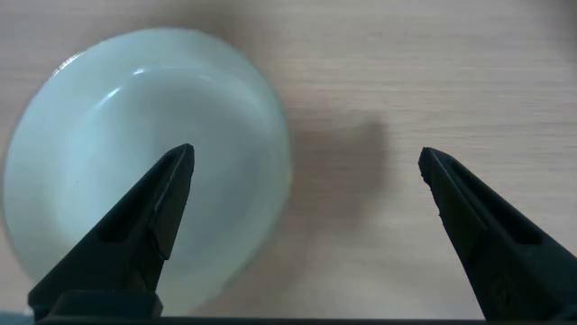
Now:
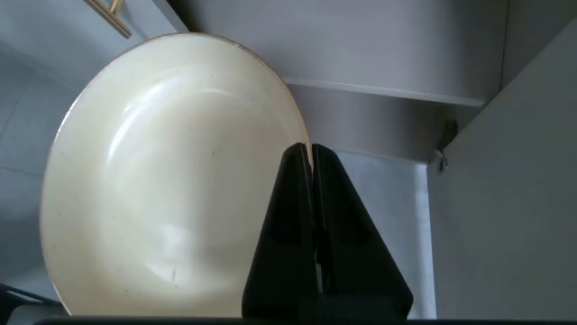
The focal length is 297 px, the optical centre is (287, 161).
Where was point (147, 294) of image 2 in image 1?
out of view
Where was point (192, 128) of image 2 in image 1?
out of view
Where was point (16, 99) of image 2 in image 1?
out of view
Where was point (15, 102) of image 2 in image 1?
out of view
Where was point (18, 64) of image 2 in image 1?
out of view
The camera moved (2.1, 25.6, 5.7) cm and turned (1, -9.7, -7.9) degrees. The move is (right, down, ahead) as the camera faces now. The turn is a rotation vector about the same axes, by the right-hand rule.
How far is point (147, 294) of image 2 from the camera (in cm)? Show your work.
Match in image 1: out of view, so can't triangulate
Depth ≈ 15.6 cm
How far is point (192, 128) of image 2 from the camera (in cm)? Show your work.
Match in image 1: out of view, so can't triangulate
Depth ≈ 16.8 cm
